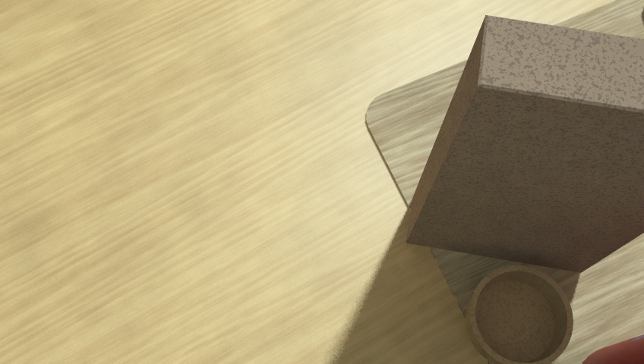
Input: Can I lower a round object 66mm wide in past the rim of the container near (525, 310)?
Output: No.
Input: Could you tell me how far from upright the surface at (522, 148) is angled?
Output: 0°.
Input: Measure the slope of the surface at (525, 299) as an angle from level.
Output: 0°.
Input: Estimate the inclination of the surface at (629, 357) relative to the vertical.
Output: 0°.
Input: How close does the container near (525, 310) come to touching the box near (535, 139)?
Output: 7mm.
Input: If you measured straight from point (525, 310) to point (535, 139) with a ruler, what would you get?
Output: 155mm.
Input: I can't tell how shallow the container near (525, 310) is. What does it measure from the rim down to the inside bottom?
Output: 16mm.
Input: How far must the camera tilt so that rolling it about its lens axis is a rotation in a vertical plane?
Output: 70°.
